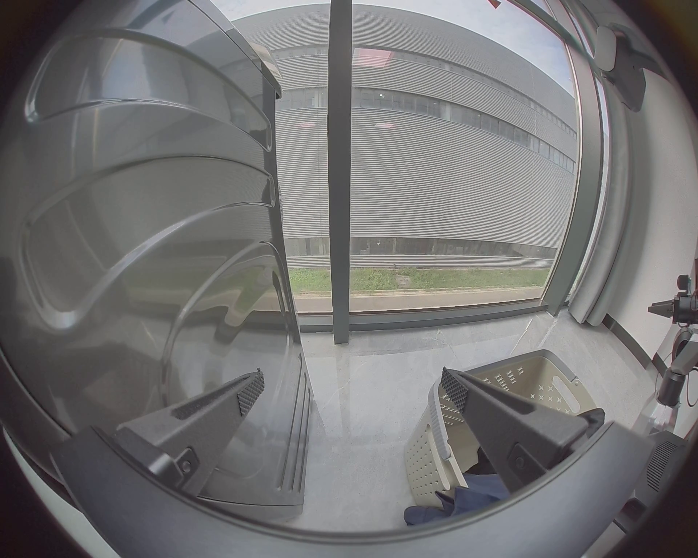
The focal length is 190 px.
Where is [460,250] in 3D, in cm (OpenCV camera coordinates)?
(53.4, -13.4, 82.0)

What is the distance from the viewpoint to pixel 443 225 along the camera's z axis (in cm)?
76.0

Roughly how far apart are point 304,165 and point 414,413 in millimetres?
933

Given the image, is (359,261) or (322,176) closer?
(322,176)

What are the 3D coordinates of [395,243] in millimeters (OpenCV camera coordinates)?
(202, -149, 792)

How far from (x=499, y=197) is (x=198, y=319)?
1.088 metres

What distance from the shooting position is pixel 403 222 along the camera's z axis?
75.1cm

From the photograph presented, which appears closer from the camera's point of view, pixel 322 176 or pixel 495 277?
pixel 322 176

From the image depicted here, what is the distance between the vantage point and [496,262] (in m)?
0.861

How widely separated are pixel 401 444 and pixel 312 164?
951mm

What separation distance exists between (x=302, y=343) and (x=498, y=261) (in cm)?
109.5

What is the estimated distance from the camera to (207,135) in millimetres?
106

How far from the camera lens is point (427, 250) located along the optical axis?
0.814 metres

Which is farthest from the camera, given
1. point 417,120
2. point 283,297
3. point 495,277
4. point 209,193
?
point 495,277

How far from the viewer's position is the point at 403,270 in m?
0.855

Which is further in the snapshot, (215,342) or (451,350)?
(451,350)

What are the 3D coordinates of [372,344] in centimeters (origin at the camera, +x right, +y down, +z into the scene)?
(10.8, 29.8, 82.0)

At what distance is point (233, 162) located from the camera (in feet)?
0.496

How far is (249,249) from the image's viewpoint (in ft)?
0.660

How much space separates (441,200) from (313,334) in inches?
32.61

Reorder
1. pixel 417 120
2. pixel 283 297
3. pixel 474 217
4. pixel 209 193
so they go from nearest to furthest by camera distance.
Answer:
1. pixel 209 193
2. pixel 283 297
3. pixel 417 120
4. pixel 474 217

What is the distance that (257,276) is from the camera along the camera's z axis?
0.225m

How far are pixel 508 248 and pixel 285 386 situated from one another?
3.802 ft
